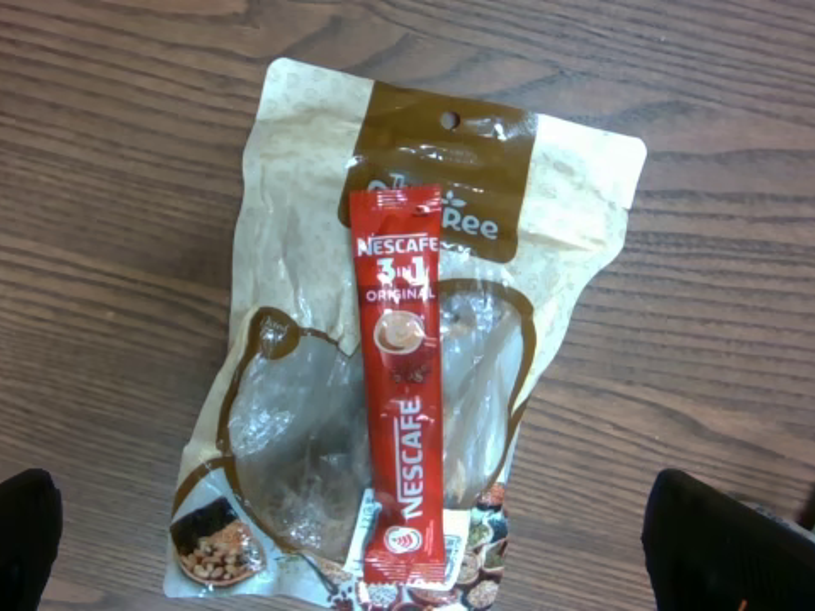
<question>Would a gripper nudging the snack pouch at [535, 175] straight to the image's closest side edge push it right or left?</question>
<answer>Right.</answer>
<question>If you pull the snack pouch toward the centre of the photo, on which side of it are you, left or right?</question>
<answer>Left.</answer>
